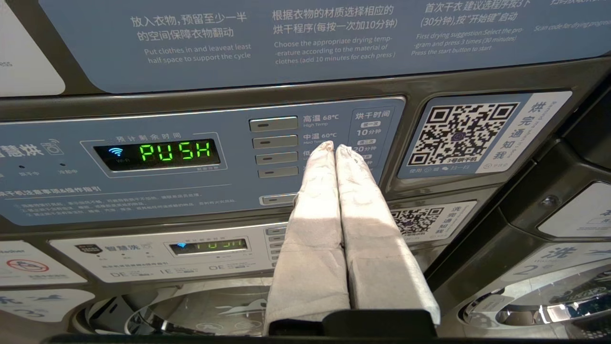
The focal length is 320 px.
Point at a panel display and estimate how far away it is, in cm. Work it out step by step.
Position in the image: (177, 153)
Edge pixels: (101, 159), (217, 151)
Size in the image = √((217 - 101)² + (159 - 151)²) = 116 px
Real size ≈ 6.9 cm
Distance from the camera = focal length × real size / size in the image = 320 × 6.9 / 116 = 19.0 cm
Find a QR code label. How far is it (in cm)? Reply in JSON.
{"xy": [429, 222], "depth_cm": 34.2}
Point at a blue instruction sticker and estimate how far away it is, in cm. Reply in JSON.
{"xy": [149, 46], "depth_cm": 13.9}
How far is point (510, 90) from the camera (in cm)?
19.7
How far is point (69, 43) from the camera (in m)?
0.134
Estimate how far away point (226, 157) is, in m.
0.203
